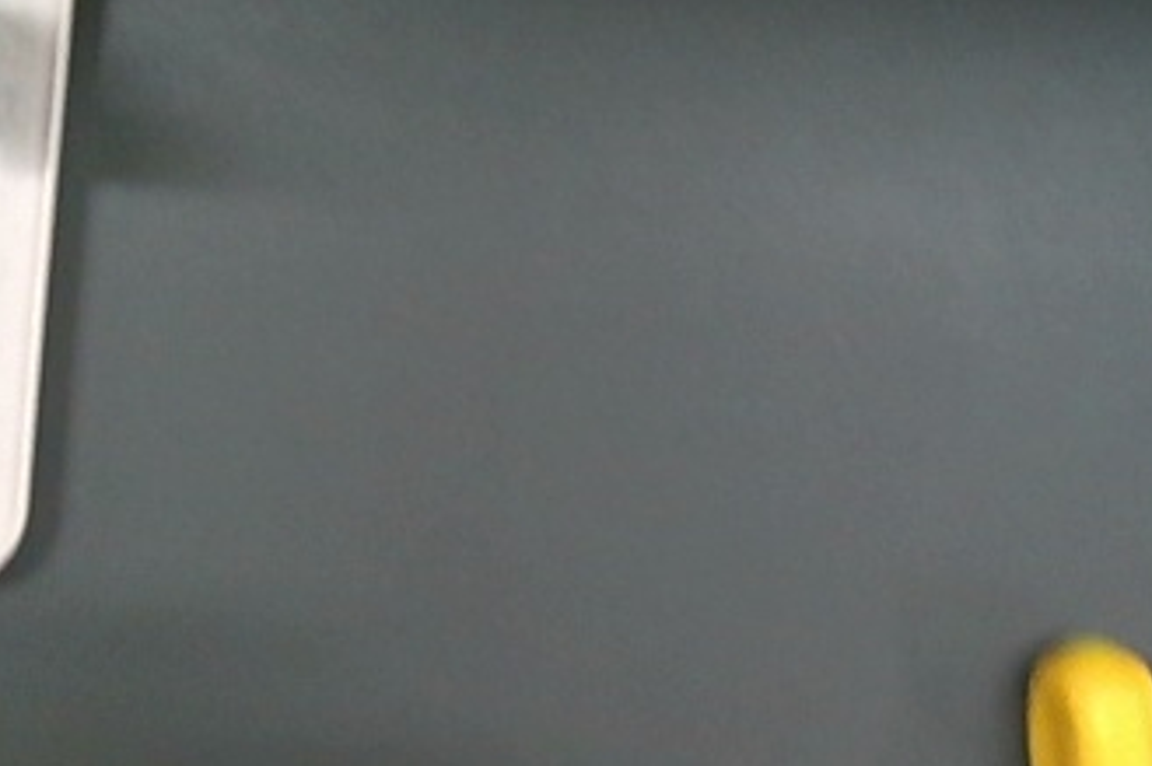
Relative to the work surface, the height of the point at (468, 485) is 0.0 centimeters.
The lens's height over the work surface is 53.1 centimeters.
